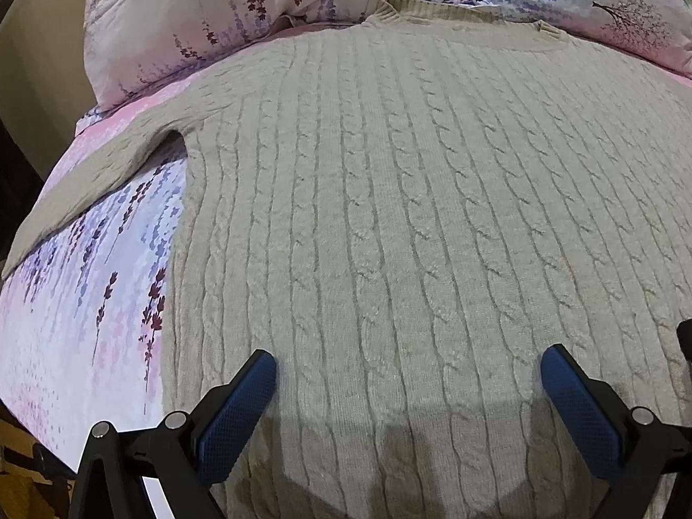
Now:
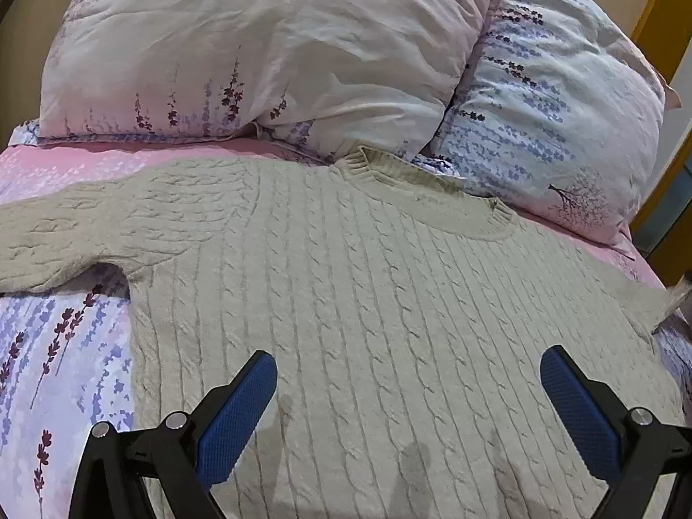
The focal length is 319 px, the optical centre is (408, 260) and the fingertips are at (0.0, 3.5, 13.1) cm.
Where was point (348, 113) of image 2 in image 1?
out of view
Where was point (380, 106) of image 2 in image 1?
out of view
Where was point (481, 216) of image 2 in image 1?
[527, 37]
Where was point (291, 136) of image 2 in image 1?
[320, 13]
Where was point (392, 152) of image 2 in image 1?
out of view
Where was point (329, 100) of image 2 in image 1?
out of view
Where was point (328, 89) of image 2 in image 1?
out of view
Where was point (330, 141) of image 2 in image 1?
[356, 4]
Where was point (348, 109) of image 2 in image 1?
out of view
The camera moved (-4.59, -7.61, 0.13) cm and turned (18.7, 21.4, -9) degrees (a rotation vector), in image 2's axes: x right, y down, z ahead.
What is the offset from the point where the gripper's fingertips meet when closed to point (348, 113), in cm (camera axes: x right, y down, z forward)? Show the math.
In image 1: out of view, so can't triangulate
Depth by eye ≈ 28.5 cm
Right of the camera ≈ -5.9 cm
Down from the camera ≈ -14.4 cm
From the fingertips = (right, down, depth) − fingertips = (-5.9, -14.4, 28.5) − (0.0, 3.5, 13.1) = (-5.9, -17.9, 15.4) cm
Between the fingers? no
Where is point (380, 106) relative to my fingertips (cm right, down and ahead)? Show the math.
In image 1: out of view, so can't triangulate
Depth by eye ≈ 28.9 cm
Right of the camera ≈ -2.8 cm
Down from the camera ≈ -15.3 cm
From the fingertips = (right, down, depth) − fingertips = (-2.8, -15.3, 28.9) − (0.0, 3.5, 13.1) = (-2.8, -18.8, 15.8) cm
Between the fingers? no
